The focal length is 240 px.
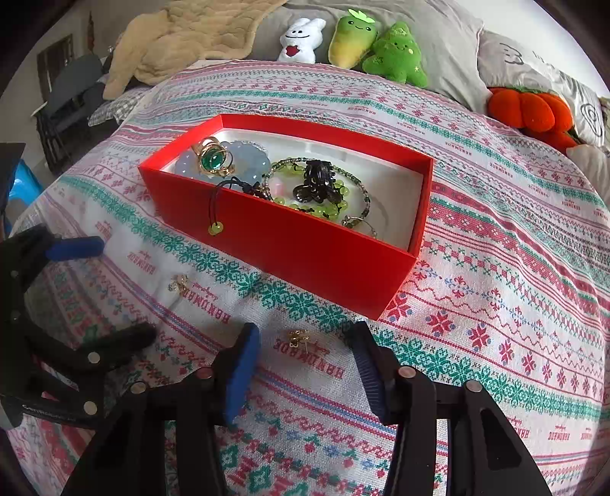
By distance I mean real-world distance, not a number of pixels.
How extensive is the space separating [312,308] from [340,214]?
5.3 cm

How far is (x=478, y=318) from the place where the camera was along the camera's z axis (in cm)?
11.6

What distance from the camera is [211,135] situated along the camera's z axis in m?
0.168

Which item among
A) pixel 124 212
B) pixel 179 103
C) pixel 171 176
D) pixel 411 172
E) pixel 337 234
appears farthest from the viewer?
pixel 179 103

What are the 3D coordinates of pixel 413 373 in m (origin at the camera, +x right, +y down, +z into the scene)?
(0.038, 0.037, 0.071)

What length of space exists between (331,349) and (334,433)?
0.043 metres

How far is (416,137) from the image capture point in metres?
0.243

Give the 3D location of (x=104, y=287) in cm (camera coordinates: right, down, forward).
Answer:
(-14.7, 1.4, 12.4)

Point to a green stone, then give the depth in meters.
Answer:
[211, 158], 0.134 meters

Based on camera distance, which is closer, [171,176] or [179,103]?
[171,176]

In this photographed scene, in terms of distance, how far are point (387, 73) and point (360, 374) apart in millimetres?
624

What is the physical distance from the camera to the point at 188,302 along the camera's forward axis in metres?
0.128

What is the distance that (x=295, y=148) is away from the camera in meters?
0.154

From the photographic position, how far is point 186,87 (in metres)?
0.377

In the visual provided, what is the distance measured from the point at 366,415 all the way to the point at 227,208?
0.120 meters

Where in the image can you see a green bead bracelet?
(330, 209)

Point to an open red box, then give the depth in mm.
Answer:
(289, 252), 112 mm

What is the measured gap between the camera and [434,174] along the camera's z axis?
0.604ft

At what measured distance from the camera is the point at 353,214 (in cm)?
12.2

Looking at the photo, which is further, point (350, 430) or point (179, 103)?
point (179, 103)
